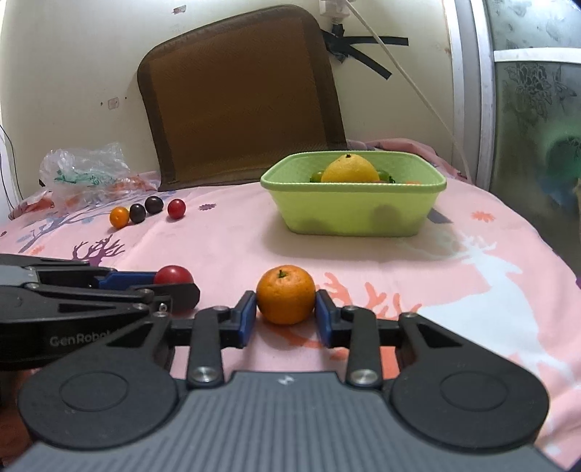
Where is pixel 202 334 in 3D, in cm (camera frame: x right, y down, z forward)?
(-2.5, 3.1, 7.7)

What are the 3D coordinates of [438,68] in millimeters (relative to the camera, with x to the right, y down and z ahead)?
(325, -344, 422)

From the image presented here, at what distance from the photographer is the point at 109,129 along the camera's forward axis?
1.703 feet

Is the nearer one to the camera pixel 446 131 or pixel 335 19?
pixel 335 19

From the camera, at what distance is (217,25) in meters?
0.407

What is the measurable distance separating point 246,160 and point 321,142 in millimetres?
149

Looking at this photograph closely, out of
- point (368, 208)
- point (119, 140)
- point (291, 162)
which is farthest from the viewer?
point (119, 140)

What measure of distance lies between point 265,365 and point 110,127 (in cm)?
64.3

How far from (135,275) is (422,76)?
58.8cm

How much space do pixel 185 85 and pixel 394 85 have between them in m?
0.420

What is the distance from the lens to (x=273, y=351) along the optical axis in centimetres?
14.3

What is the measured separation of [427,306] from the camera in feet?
0.503

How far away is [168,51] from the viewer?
429mm

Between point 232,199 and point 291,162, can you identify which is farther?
point 232,199

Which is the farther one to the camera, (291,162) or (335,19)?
(335,19)

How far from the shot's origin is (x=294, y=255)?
0.227 m

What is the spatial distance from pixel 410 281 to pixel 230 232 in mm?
182

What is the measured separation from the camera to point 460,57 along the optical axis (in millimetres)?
372

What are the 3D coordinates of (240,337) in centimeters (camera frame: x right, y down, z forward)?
(-1.6, 3.9, 9.5)

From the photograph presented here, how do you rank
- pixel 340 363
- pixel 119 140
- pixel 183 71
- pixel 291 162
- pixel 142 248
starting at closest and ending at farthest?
pixel 340 363 → pixel 142 248 → pixel 291 162 → pixel 183 71 → pixel 119 140

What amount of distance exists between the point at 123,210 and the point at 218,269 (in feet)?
0.681

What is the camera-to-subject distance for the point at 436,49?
1.321 ft

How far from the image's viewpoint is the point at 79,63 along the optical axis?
1.432ft
